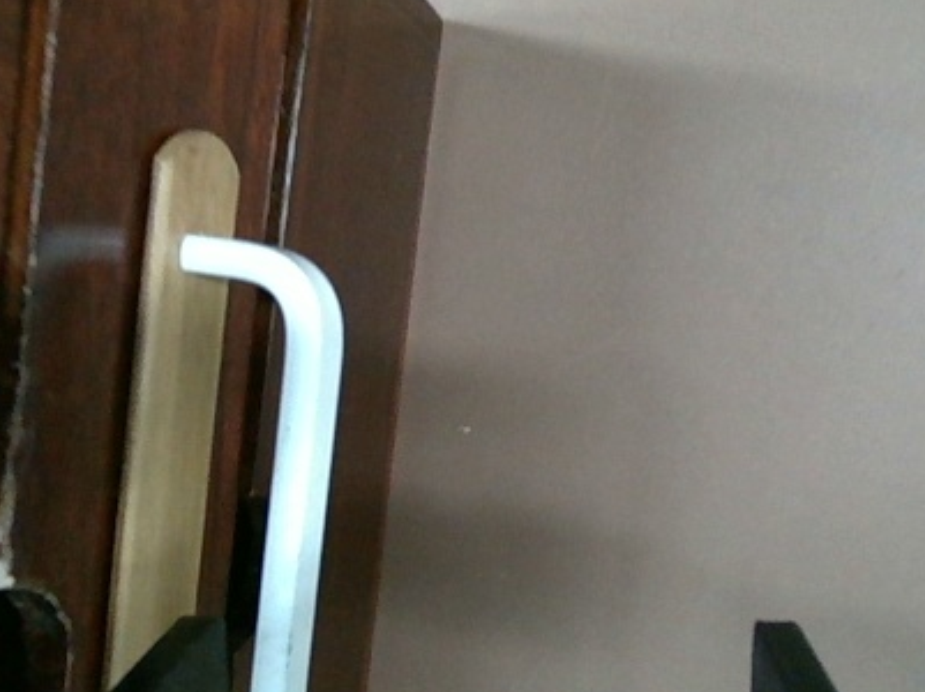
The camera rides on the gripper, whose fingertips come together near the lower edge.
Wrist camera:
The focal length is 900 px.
My fingers need to get to the handle at (303, 531). Left or right, up or down, forward or back, by how much each? (Unit: centimetres) Round it. left: 4, up: 2, forward: 1
